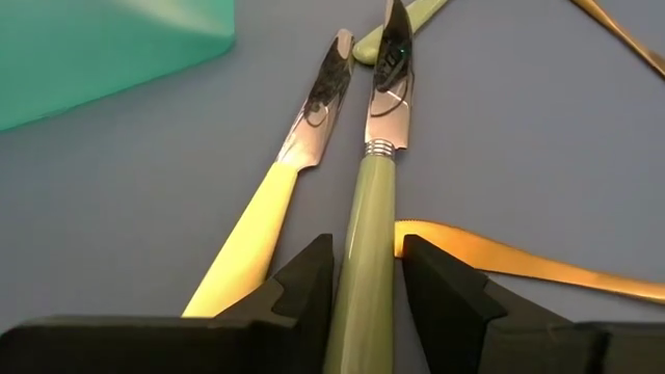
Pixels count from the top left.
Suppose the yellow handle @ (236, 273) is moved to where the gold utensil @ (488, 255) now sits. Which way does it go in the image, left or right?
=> Right
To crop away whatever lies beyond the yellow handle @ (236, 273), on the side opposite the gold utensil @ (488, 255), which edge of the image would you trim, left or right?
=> Left
